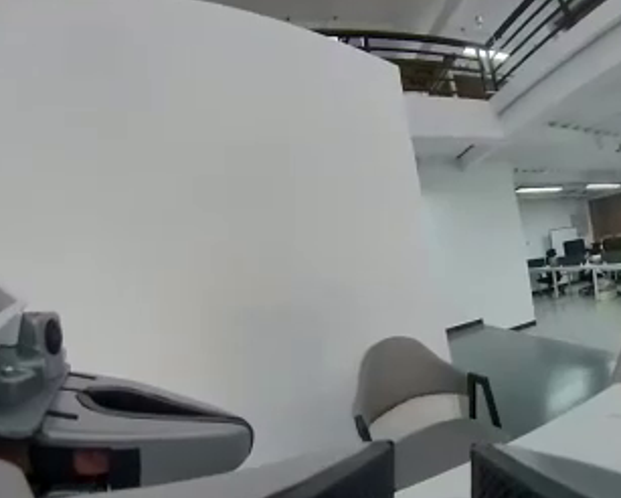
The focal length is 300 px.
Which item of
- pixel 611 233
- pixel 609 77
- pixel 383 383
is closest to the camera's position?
pixel 383 383

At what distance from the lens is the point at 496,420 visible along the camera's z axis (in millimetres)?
814

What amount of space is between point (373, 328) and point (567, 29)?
3387 mm

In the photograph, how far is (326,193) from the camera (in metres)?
1.24

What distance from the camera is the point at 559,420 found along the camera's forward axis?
381mm

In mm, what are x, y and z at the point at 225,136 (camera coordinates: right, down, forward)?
(-342, -434, 1243)

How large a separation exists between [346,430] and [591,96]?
3.73 meters

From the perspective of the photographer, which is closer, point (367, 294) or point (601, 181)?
point (367, 294)

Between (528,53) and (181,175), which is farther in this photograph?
(528,53)

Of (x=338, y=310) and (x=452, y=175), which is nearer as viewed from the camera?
(x=338, y=310)

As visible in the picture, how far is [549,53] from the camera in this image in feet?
6.35

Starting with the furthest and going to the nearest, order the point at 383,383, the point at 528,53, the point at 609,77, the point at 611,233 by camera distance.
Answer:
the point at 611,233 > the point at 528,53 > the point at 609,77 > the point at 383,383

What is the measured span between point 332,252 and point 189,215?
54.7 cm

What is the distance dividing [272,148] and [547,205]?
225.76 inches

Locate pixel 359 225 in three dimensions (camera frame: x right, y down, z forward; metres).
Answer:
(0.189, -0.095, 1.231)

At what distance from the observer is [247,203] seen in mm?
1206

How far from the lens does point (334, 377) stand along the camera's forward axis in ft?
3.76

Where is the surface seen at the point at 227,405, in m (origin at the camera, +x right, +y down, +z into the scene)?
(-0.332, 0.553, 1.076)

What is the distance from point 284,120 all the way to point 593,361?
3021mm

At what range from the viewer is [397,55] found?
3468mm

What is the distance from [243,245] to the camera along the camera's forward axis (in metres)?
1.18

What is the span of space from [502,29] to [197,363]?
430.4 cm

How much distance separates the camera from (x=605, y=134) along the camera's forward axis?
2885 millimetres
